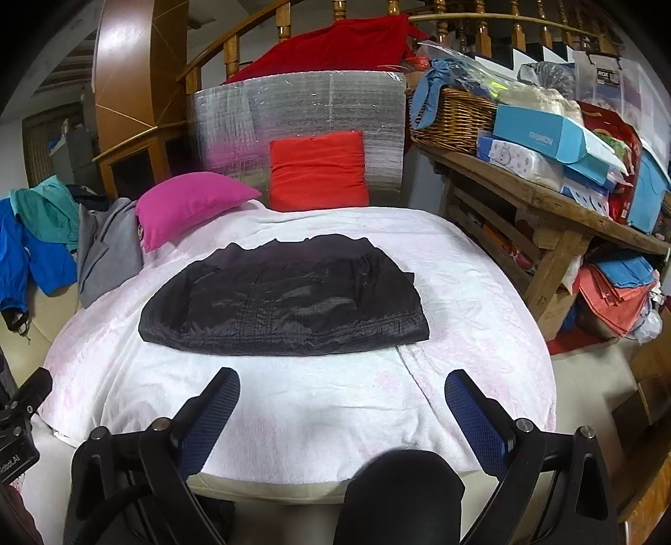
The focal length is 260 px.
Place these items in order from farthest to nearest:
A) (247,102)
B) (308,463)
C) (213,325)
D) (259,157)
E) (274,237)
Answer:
(259,157) → (247,102) → (274,237) → (213,325) → (308,463)

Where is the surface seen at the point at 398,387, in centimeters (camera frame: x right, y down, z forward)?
(8.4, 13.3, 34.6)

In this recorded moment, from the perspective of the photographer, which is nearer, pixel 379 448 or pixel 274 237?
pixel 379 448

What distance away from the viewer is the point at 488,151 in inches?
21.71

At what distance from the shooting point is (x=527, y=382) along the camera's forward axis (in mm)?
340

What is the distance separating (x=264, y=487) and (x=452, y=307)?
45.5 centimetres

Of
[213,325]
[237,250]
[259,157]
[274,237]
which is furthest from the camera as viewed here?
[259,157]

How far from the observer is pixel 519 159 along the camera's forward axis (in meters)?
0.43

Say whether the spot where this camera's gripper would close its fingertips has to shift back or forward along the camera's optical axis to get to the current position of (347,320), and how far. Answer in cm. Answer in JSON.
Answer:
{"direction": "forward", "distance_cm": 24.7}

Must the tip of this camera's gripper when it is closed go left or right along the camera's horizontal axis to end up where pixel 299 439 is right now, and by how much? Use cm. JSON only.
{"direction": "left", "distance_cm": 5.4}

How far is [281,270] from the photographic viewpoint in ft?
1.51

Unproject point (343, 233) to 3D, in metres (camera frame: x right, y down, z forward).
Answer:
(0.010, -0.177, 0.727)

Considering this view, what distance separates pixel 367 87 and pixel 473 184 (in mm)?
646

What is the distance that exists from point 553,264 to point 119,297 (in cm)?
121.3

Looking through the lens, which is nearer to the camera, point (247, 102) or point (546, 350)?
point (546, 350)

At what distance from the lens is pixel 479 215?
1079 millimetres

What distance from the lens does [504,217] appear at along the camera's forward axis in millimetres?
811

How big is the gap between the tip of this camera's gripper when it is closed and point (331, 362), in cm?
26.3

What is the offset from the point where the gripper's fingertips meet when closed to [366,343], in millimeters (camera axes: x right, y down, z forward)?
(38, 34, 245)

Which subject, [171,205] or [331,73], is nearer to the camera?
[171,205]

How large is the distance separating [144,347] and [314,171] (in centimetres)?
85.9

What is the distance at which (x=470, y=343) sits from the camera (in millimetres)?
407

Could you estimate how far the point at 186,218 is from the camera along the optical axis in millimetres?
633

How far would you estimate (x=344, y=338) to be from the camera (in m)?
0.36

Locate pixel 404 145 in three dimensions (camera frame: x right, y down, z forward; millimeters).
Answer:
(292, -681, 1001)

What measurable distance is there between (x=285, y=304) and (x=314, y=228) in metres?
0.43

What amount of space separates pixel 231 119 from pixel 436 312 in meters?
1.13
